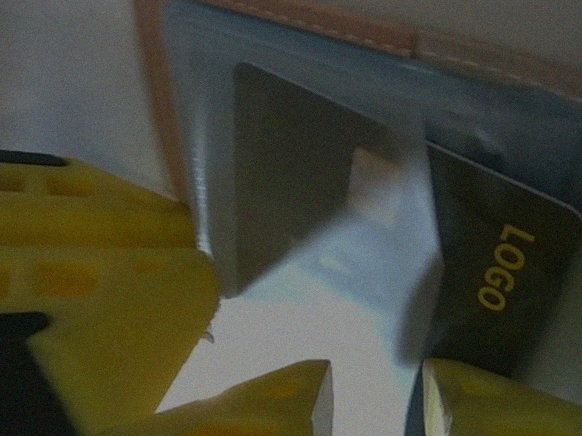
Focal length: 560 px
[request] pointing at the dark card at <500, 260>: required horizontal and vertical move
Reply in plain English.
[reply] To point right at the dark card at <500, 260>, I need to shift 17 mm to the right and 27 mm up.
